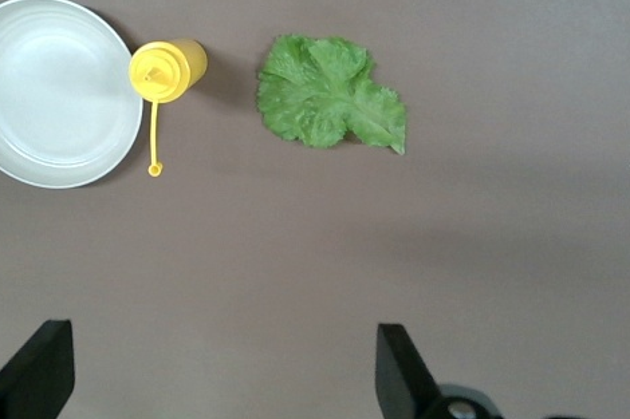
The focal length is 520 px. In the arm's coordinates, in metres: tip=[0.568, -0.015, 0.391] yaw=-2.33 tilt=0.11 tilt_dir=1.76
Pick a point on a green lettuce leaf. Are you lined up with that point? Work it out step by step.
Green lettuce leaf: pixel (318, 94)
Where the gripper would land: (272, 129)
Error right in the picture ~ 0.047 m
Error up in the picture ~ 0.038 m
Picture right, in the arm's axes = (cos(yaw), sin(yaw)) = (cos(-2.33), sin(-2.33)) = (-0.688, -0.725)
Picture up, in the arm's axes = (-sin(yaw), cos(yaw)) = (0.725, -0.688)
Move = error right * picture right + error up * picture up = 0.047 * (-0.688, -0.725) + 0.038 * (0.725, -0.688) = (-0.005, -0.060) m
Target = tip + move = (0.568, -0.015) + (-0.005, -0.060) = (0.563, -0.075) m
Distance to move = sqrt((-0.005)**2 + (-0.060)**2) = 0.060 m
Lined up (within 0.02 m)? 0.060 >= 0.02, so no
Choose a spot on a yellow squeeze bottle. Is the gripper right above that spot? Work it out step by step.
Yellow squeeze bottle: pixel (162, 67)
Where the gripper would land: (272, 129)
Error right in the picture ~ -0.077 m
Error up in the picture ~ 0.073 m
Picture right, in the arm's axes = (cos(yaw), sin(yaw)) = (cos(-2.33), sin(-2.33)) = (-0.688, -0.725)
Picture up, in the arm's axes = (-sin(yaw), cos(yaw)) = (0.725, -0.688)
Move = error right * picture right + error up * picture up = -0.077 * (-0.688, -0.725) + 0.073 * (0.725, -0.688) = (0.106, 0.006) m
Target = tip + move = (0.568, -0.015) + (0.106, 0.006) = (0.674, -0.009) m
Distance to move = sqrt(0.106**2 + 0.006**2) = 0.106 m
Lined up (within 0.02 m)? 0.106 >= 0.02, so no
